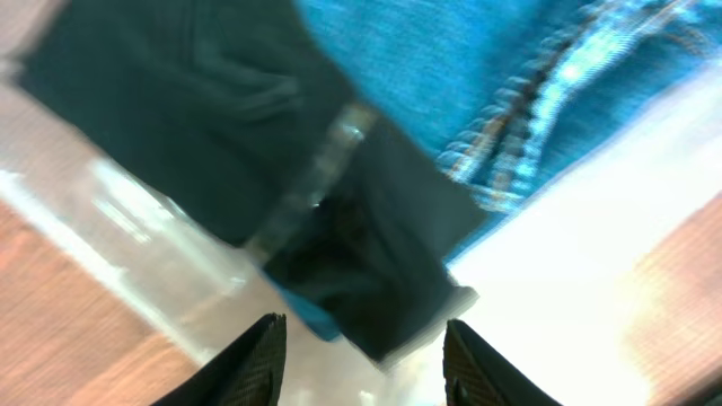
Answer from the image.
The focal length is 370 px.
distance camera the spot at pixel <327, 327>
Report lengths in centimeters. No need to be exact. approx. 21cm
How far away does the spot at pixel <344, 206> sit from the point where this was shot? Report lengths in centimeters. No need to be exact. approx. 17cm
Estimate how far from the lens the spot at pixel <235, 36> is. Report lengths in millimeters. approx. 150mm
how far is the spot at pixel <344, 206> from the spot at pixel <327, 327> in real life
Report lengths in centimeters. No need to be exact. approx. 8cm
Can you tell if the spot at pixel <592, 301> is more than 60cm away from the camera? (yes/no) no
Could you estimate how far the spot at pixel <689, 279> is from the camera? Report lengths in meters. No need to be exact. approx. 0.32m
